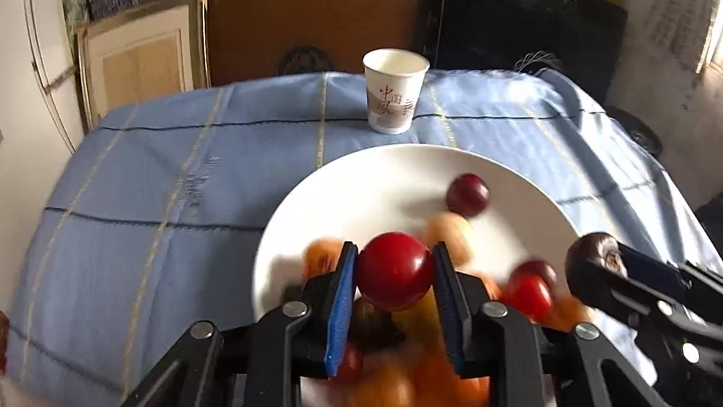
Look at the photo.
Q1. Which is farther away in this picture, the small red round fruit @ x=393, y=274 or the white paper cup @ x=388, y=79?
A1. The white paper cup lies farther out.

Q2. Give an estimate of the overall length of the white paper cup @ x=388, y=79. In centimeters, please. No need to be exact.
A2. 10 cm, roughly.

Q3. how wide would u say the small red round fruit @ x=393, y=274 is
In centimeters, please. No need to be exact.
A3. Somewhere near 3 cm.

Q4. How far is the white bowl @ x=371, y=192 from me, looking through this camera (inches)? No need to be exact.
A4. Close to 11 in.

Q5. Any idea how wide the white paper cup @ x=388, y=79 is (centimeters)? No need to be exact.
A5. Probably around 6 cm.

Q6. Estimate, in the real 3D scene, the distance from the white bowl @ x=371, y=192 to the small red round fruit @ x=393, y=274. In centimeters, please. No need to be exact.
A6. It comes to 17 cm.

